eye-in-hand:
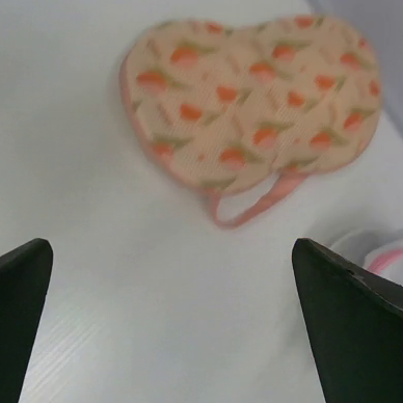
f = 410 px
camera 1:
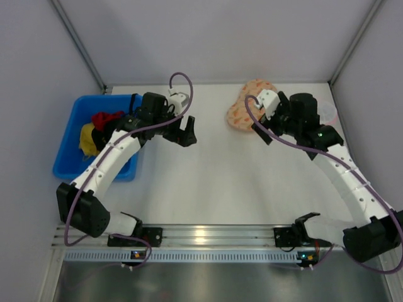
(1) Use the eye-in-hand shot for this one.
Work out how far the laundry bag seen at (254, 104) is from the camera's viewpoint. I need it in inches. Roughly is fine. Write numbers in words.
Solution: Sixteen inches.
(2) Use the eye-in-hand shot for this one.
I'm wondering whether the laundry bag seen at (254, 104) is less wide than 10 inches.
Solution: Yes.
